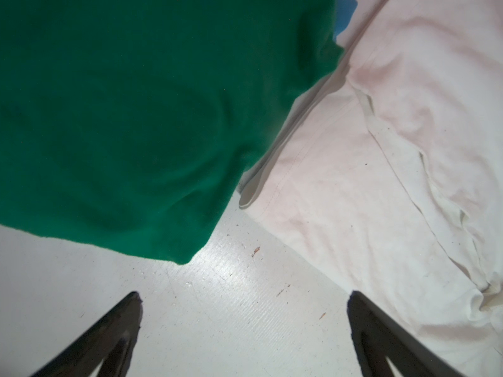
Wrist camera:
lateral/vertical alignment correction for the folded dark green t-shirt at (x=88, y=114) In the plane normal to the approach direction, the tool must move to align with the folded dark green t-shirt at (x=88, y=114) by 6.9 cm left and 7.2 cm up.
Would the gripper still be short of the folded dark green t-shirt at (x=88, y=114) after advancing 2 cm in the direction it points? Yes
